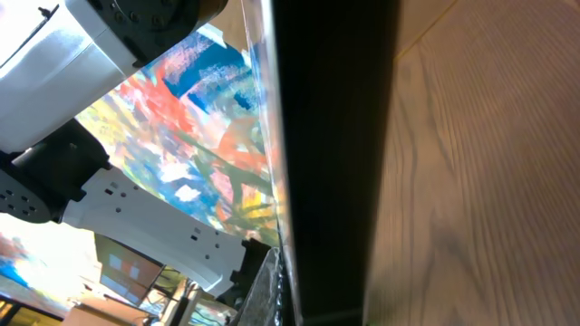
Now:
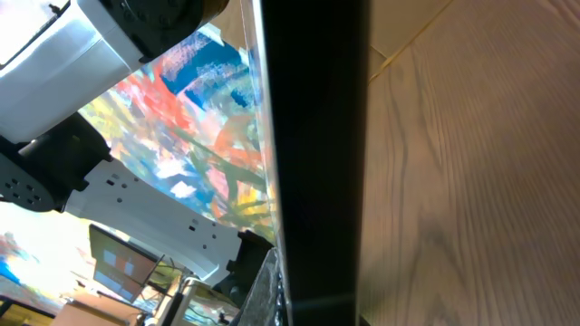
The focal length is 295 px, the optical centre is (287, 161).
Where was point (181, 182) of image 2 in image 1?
[186, 185]
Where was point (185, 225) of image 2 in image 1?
[186, 234]
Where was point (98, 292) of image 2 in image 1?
[105, 296]
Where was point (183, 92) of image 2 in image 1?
[186, 95]
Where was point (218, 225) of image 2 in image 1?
[222, 234]
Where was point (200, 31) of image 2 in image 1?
[202, 33]
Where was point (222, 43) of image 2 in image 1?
[225, 45]
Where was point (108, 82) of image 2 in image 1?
[102, 88]
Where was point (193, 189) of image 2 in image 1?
[197, 193]
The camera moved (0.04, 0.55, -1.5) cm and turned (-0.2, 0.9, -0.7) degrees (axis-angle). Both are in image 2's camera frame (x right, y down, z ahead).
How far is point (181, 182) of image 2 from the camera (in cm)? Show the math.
Match in image 1: (186, 185)
Lens distortion: small
Corrected for the turn = (186, 185) rotated by (0.2, -0.9, 0.7) degrees = (181, 183)
Disparity in y = 183 - 182 = 1 px, too small to triangulate
Estimated depth ≈ 132.0 cm
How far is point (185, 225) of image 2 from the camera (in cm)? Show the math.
Match in image 1: (186, 234)
Lens distortion: small
Corrected for the turn = (186, 234) rotated by (0.2, -0.9, 0.7) degrees = (180, 232)
Disparity in y = 232 - 225 = 7 px, too small to triangulate
Estimated depth ≈ 36.3 cm
